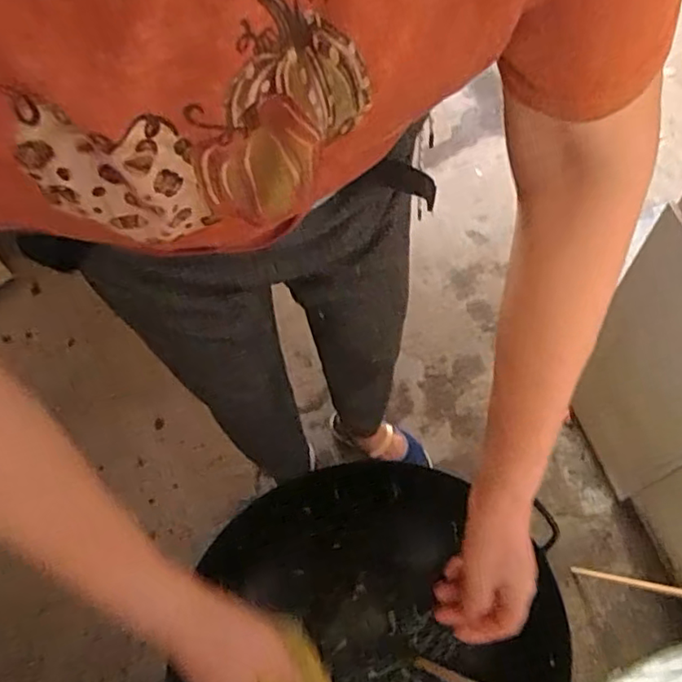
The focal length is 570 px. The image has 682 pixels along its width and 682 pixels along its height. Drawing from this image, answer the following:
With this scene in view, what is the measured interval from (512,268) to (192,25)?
9.35 inches

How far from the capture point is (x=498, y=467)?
0.394m

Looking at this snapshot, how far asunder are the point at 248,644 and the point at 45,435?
17.6 centimetres

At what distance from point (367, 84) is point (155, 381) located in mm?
1336

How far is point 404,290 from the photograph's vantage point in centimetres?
77.5

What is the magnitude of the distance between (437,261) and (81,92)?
52.58 inches

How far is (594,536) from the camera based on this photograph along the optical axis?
1145 mm

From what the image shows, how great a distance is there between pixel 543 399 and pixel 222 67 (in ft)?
0.856

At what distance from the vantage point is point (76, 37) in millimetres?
236

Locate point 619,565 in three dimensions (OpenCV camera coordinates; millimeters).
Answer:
(607, 486, 1101)

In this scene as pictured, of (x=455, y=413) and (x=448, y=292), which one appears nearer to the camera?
(x=455, y=413)

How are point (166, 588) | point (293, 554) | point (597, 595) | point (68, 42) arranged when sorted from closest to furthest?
point (68, 42) < point (166, 588) < point (293, 554) < point (597, 595)

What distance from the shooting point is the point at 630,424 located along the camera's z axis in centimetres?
102.1

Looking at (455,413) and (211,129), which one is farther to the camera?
(455,413)

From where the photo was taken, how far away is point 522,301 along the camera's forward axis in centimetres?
38.6

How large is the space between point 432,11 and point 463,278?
127.0 centimetres

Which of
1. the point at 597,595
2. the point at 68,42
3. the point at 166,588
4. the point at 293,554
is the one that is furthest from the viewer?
the point at 597,595

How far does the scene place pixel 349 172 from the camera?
379mm

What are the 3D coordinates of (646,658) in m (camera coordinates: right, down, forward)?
(0.615, 0.640, 0.980)

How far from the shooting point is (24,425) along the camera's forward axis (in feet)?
1.191

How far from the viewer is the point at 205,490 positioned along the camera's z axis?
4.452ft

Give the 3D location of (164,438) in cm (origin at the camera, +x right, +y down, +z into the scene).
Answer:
(-39.9, 24.3, 141.1)

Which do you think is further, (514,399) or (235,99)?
(514,399)
